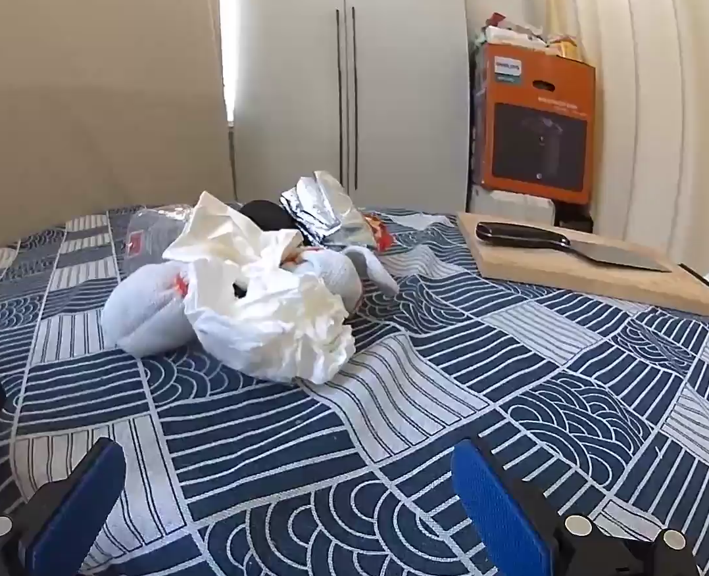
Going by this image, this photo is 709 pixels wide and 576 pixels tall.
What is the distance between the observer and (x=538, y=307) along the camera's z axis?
31.0cm

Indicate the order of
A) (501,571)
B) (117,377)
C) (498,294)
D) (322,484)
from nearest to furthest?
1. (501,571)
2. (322,484)
3. (117,377)
4. (498,294)

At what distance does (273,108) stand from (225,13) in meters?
0.514

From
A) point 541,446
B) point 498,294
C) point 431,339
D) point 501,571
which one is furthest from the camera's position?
point 498,294

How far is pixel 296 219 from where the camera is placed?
32.0 cm

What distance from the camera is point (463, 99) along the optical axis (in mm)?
1482

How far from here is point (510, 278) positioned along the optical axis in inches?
14.24

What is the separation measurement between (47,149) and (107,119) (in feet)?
0.568

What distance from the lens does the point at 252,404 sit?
180 mm

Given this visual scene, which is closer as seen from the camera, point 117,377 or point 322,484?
point 322,484

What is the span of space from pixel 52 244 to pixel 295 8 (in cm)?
146.3

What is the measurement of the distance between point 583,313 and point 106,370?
35.4cm

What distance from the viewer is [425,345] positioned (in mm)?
242

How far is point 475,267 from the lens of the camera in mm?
398

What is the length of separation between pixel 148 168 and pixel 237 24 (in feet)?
3.567

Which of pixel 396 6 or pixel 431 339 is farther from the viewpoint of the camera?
pixel 396 6

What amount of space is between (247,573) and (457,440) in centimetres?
10.2

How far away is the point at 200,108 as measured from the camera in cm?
101.8

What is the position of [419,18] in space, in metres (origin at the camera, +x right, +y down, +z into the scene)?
(0.312, -1.092, 1.373)

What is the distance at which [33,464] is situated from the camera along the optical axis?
0.391 feet

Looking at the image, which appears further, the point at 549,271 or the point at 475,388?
the point at 549,271

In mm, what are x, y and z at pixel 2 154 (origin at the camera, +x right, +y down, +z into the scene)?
(-495, -217, 402)

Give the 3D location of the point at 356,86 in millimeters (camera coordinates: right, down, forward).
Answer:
(39, -816, 1504)
